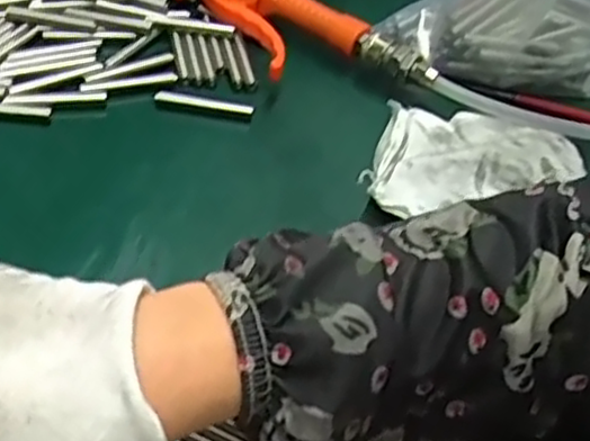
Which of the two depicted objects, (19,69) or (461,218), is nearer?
(461,218)

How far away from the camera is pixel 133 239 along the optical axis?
1.291ft

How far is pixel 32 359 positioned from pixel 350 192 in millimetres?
220

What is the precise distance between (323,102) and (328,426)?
0.274m

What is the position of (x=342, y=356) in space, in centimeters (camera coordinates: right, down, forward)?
(1.4, 4.1, 24.1)

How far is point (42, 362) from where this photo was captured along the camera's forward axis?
232 millimetres

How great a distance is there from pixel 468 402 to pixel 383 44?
10.35 inches

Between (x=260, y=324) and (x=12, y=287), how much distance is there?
8.8 cm

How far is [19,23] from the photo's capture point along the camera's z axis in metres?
0.492

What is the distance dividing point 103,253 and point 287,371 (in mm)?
179

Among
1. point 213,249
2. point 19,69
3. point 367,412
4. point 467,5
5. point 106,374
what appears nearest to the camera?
point 106,374

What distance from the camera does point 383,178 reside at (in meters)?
0.411

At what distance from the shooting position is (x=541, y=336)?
10.43 inches

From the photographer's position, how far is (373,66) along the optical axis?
48.7 cm

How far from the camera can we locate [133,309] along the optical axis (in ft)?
0.813

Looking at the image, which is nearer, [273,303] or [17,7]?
[273,303]

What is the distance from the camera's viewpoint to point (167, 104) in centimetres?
46.2

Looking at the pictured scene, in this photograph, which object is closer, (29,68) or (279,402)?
(279,402)

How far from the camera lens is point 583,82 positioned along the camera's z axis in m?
0.508

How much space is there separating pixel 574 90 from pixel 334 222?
0.207 metres

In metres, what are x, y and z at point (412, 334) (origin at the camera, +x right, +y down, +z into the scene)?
(0.037, 0.036, 0.255)

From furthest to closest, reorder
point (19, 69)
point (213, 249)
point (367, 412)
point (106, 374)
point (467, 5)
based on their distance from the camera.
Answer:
1. point (467, 5)
2. point (19, 69)
3. point (213, 249)
4. point (367, 412)
5. point (106, 374)

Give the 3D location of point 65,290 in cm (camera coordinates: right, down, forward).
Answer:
(-7.6, 2.3, 25.9)
